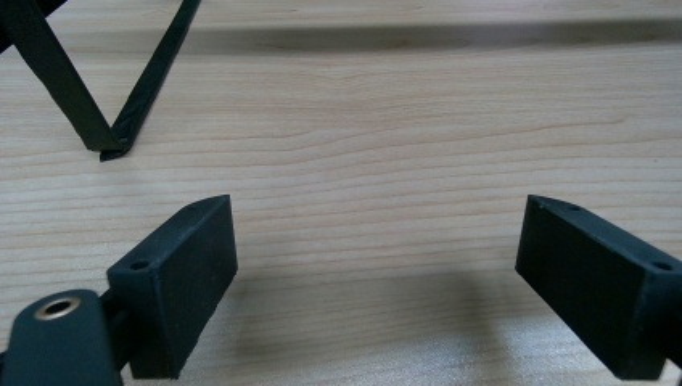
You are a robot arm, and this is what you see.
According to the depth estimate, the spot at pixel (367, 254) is 134 millimetres from the camera.
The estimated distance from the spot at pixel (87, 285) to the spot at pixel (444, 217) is 137 millimetres.
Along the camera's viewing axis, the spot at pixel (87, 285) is 123 millimetres out.
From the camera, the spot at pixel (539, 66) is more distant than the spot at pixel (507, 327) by 112 millimetres.
